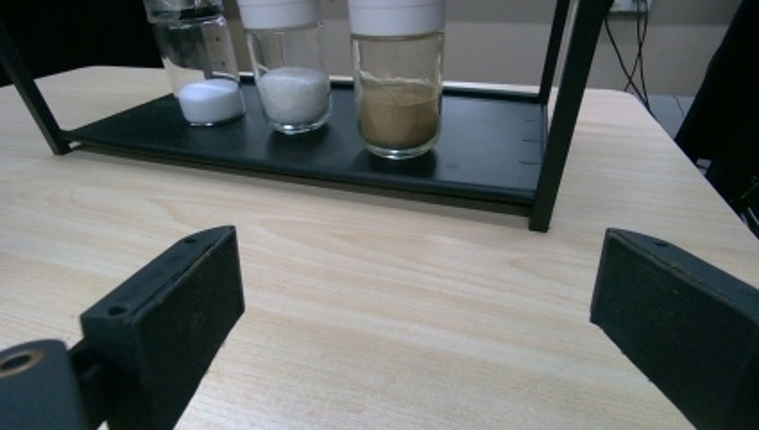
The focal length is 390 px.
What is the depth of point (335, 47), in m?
1.67
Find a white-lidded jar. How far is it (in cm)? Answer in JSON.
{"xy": [280, 22], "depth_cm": 26.9}
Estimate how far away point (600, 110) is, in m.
0.39
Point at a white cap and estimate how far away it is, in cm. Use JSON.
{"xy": [378, 22], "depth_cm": 22.1}
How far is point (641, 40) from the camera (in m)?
1.33
